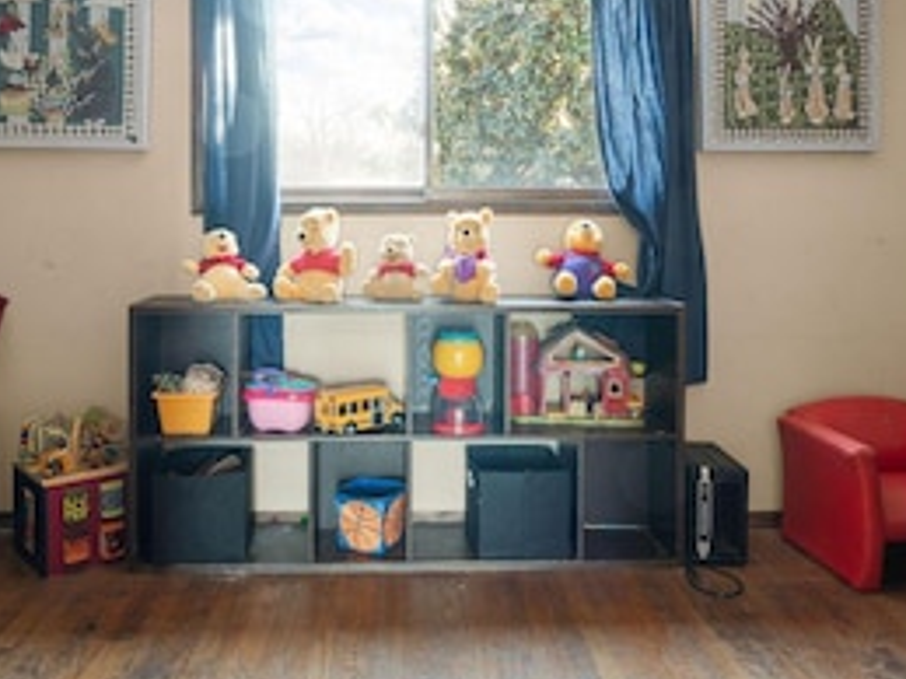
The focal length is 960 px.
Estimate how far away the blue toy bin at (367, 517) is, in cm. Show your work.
Edge pixels: (371, 477), (371, 558)
Real size: about 26.6 cm
Size in pixels = 558 - 477 = 81 px
Distance from the camera = focal length * real size / size in pixels = 960 * 26.6 / 81 = 315.3 cm
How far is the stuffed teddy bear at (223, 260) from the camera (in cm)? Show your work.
Edge pixels: (190, 289), (266, 289)
Real size: about 25.6 cm
Size in pixels = 266 - 190 = 76 px
Distance from the camera = focal length * real size / size in pixels = 960 * 25.6 / 76 = 323.4 cm
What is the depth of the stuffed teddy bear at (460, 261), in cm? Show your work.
Edge pixels: (464, 211), (464, 303)
Real size: about 30.2 cm
Size in pixels = 303 - 211 = 92 px
Distance from the camera = focal length * real size / size in pixels = 960 * 30.2 / 92 = 315.1 cm
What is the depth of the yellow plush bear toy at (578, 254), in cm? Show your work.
Edge pixels: (566, 226), (619, 295)
Real size: about 29.2 cm
Size in pixels = sqrt((619 - 566)^2 + (295 - 226)^2) = 87 px
Distance from the camera = focal length * real size / size in pixels = 960 * 29.2 / 87 = 322.2 cm
